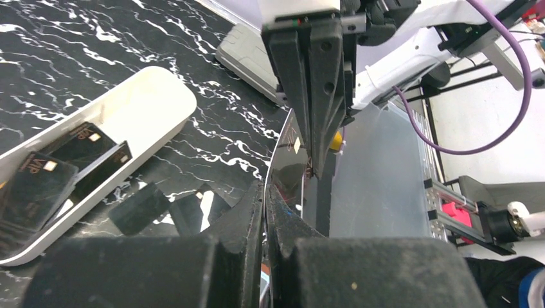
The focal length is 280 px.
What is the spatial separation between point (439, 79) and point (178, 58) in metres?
1.736

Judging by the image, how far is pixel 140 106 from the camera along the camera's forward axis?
49.7 centimetres

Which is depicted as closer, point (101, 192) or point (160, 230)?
point (101, 192)

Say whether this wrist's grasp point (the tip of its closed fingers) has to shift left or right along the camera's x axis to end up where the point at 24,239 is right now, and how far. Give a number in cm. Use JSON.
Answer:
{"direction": "left", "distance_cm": 26.4}

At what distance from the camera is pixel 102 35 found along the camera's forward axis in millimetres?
518

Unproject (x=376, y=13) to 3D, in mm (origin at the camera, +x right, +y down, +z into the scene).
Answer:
(112, -148, 283)

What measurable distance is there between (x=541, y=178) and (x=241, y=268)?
8.423 ft

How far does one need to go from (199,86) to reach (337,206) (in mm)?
416

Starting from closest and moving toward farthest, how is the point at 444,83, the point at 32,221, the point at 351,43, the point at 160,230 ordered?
the point at 351,43, the point at 32,221, the point at 160,230, the point at 444,83

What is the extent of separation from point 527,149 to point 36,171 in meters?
2.737

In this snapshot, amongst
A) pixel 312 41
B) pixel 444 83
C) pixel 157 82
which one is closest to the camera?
pixel 312 41

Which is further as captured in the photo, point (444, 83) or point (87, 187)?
point (444, 83)

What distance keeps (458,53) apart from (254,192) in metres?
0.505

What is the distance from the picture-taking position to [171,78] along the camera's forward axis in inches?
18.28

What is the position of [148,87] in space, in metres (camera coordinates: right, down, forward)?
(-0.206, -0.120, 0.478)

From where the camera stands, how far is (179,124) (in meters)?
0.459

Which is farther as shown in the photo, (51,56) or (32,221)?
(51,56)

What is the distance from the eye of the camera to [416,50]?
0.501m

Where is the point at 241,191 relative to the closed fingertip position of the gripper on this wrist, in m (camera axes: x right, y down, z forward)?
(-0.049, 0.050, 0.395)

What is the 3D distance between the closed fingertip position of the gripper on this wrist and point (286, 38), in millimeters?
120

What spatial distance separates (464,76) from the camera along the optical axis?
183.9cm

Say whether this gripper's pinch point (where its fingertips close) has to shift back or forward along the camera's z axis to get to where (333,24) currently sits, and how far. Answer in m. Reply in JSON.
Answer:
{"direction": "forward", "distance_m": 0.048}

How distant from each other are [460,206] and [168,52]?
3.284 feet

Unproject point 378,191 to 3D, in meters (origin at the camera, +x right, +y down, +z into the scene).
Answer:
(0.307, 0.096, 0.764)

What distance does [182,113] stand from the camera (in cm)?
48.5

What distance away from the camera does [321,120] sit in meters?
0.227

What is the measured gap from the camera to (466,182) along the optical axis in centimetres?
183.6
